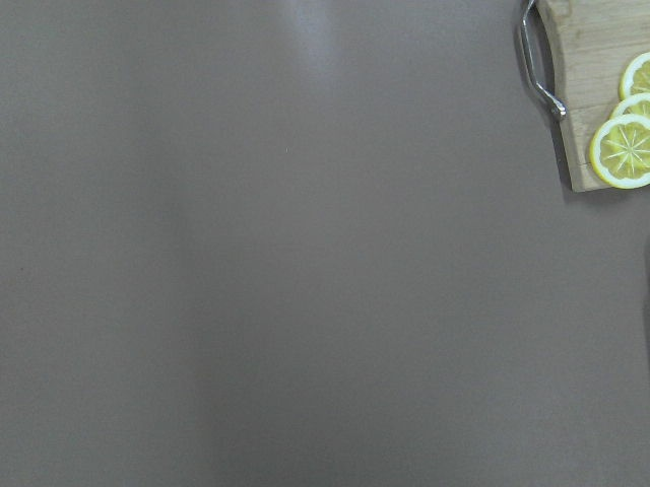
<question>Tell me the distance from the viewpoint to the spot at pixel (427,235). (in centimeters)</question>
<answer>38.1</answer>
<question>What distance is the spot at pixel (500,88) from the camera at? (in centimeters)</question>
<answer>38.8</answer>
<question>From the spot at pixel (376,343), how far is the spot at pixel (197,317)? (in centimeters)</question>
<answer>14.3</answer>
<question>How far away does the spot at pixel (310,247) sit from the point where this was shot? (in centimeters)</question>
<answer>37.8</answer>
